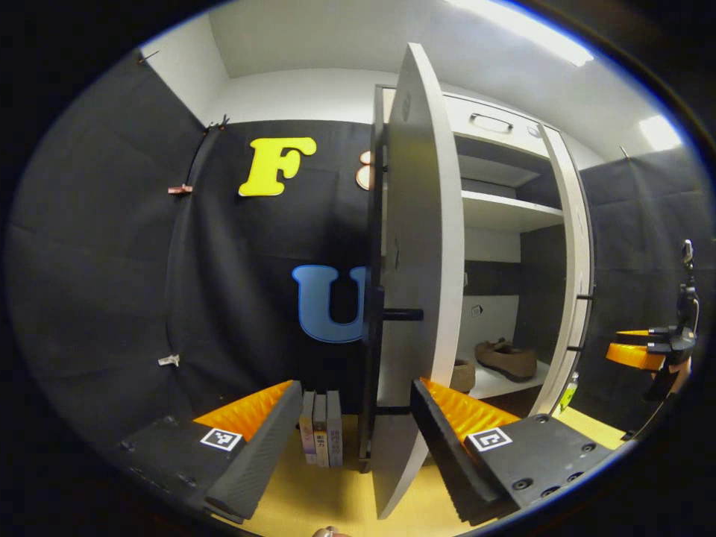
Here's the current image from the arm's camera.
Operator: Compared with the point at (447,167), is the point at (344,347) farther from the camera? (Y/N)
Robot: Y
Operator: Am I right that the point at (453,261) is closer to the camera than the point at (240,118), or not? (Y/N)
Robot: Y
Operator: Determine whether the point at (438,163) is positioned at a distance of less than 30 cm from the camera. (Y/N)
Robot: Y
Operator: What's the camera's distance to the point at (196,373)?
Robot: Approximately 69.5 cm.
Operator: How far does the point at (284,193) lie from the point of view of this shot?
Robot: About 88.8 cm.
